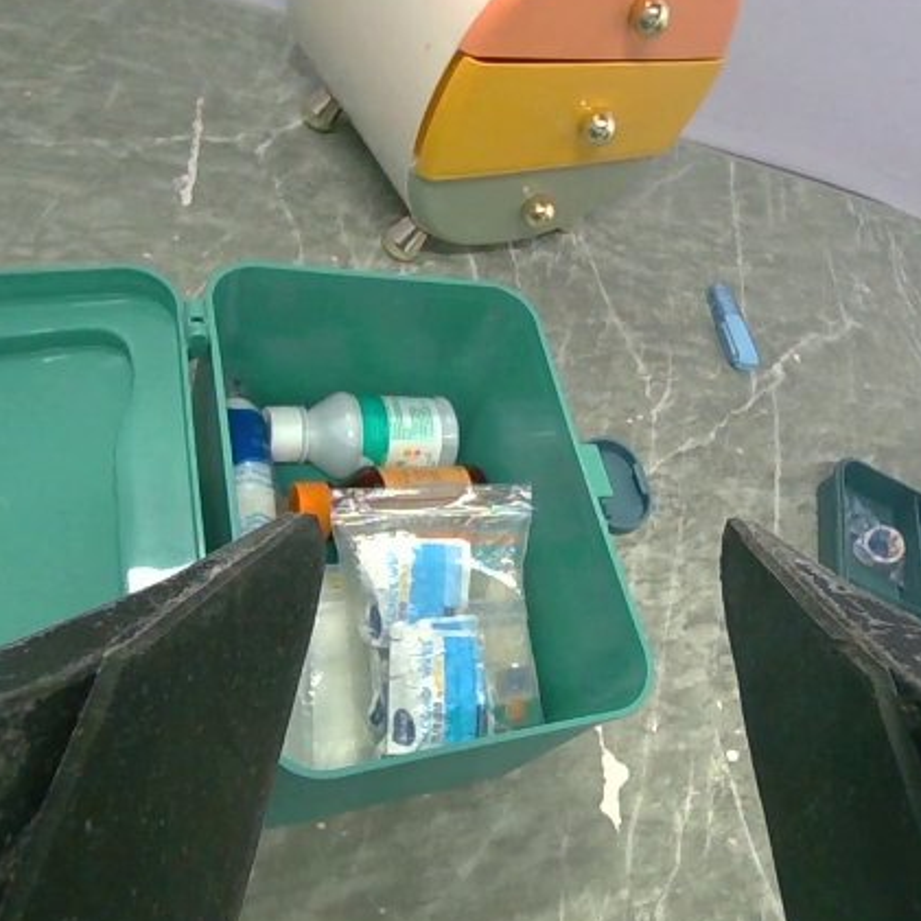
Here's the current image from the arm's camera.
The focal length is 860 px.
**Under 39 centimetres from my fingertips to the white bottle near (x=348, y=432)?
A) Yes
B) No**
A)

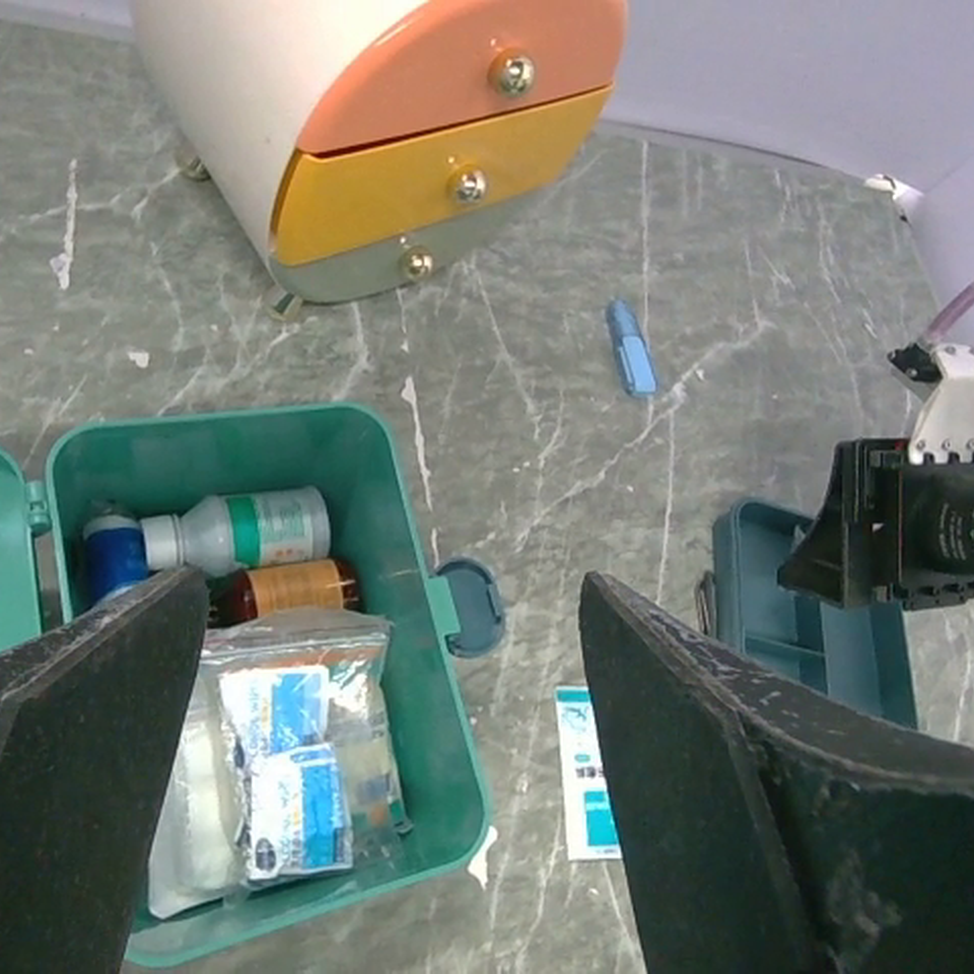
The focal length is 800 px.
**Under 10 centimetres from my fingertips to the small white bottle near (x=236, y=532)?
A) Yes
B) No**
B)

